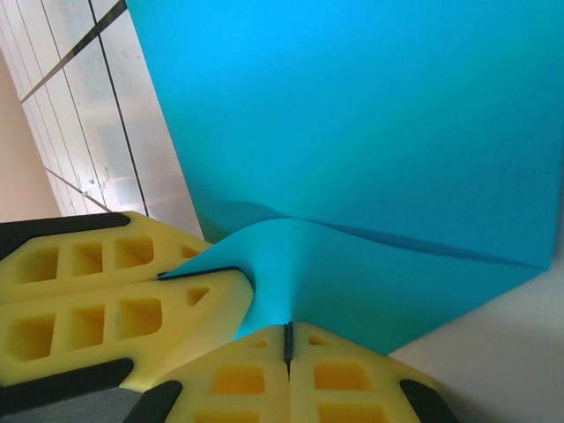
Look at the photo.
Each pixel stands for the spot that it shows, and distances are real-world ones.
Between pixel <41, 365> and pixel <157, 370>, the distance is 2.3 centimetres.
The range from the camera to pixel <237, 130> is 8.7 centimetres.
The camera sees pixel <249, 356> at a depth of 7.2 centimetres.
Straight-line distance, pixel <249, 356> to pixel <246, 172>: 4.4 centimetres.
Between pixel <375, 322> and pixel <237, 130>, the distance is 5.5 centimetres.
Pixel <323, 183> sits 7.1 centimetres from the camera.
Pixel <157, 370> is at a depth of 7.5 centimetres.
